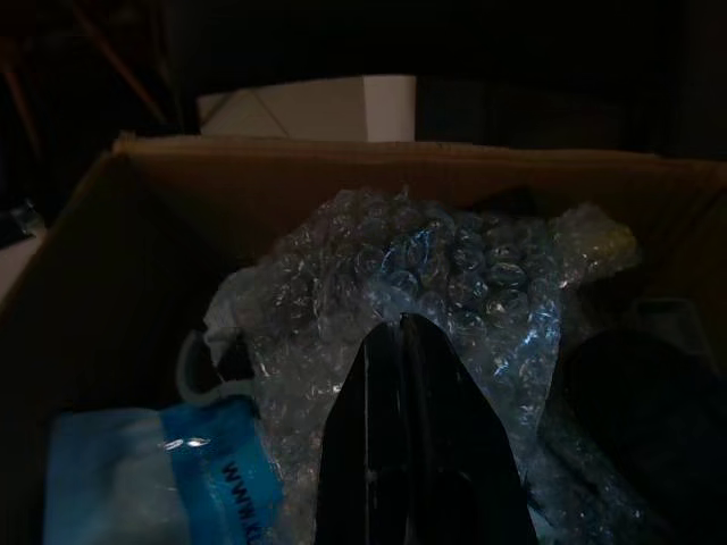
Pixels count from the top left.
The surface at (615,110) is further than the surface at (384,290) by how much?
294 mm
the depth at the surface at (467,243)?
137 mm
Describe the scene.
A dark gripper points into an open cardboard box in a very dim room. Inside the box are a crumpled sheet of clear bubble wrap, a blue and white package with printed text, and some dark items that are hard to make out. A pale, boxy object stands behind the box.
How far away from the viewer does the bubble wrap located at (454,274) sit?
129 mm
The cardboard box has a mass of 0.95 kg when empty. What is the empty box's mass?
0.95 kg
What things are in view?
A cardboard box, bubble wrap, a blue and white package, a pale curved object, a dark gripper and a pale boxy object behind the box.
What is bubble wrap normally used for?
Protecting fragile items during shipping or storage.
